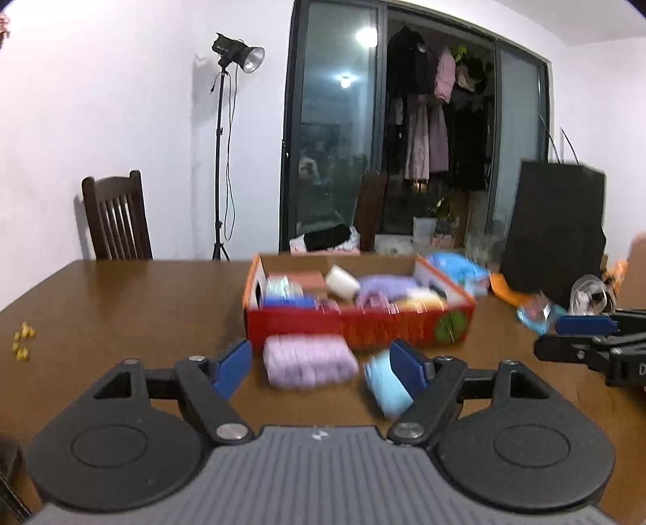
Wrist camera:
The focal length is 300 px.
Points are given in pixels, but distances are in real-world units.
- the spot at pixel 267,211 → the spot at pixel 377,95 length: 110.9 cm
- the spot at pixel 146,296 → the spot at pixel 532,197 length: 86.1 cm
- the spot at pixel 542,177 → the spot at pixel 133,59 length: 138.3 cm
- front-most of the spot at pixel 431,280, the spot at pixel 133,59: The spot at pixel 431,280
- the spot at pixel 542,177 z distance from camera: 53.0 cm
